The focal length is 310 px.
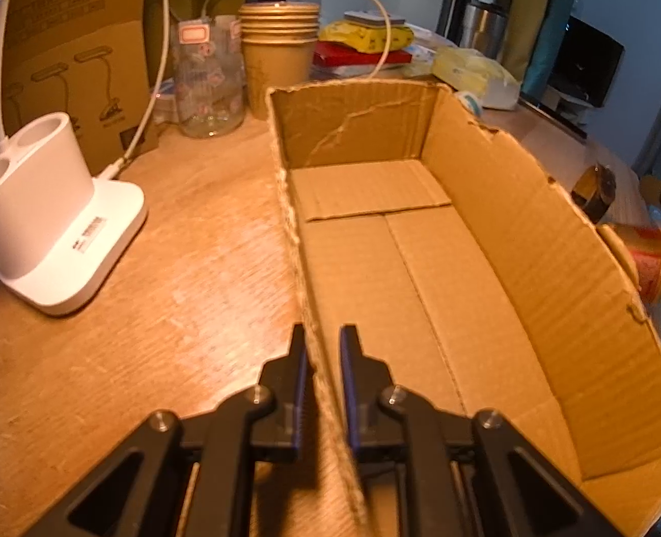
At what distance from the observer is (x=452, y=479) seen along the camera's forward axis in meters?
0.051

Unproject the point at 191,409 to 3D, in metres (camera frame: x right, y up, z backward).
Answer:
(-0.057, -0.059, -0.111)

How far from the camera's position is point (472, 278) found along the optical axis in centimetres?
16.7

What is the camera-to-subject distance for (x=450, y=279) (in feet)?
0.544

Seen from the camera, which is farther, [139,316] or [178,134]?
[178,134]

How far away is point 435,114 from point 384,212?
0.286ft

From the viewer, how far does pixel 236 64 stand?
0.681 ft

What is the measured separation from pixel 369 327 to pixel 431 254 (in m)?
0.062

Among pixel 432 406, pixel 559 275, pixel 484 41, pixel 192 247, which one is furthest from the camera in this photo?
pixel 484 41

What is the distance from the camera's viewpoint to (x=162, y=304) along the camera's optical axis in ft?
0.458

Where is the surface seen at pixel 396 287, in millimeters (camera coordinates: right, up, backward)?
(35, -10, -160)

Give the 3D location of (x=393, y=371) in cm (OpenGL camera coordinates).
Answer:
(2.8, -4.6, -13.2)

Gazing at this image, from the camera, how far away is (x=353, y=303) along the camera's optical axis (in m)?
0.152

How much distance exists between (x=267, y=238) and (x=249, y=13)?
0.191 m

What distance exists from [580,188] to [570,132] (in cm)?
28.3

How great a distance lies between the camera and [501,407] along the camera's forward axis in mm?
122

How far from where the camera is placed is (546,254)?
5.13 inches

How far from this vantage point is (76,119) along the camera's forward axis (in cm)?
15.5

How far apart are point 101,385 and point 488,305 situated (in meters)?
0.202

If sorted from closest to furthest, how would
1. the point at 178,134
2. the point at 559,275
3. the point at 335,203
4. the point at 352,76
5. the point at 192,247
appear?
the point at 559,275 → the point at 192,247 → the point at 335,203 → the point at 178,134 → the point at 352,76

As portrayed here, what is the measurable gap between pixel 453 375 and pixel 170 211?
0.189 m

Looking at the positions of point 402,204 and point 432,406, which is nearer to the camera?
point 432,406

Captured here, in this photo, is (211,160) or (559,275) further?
(211,160)
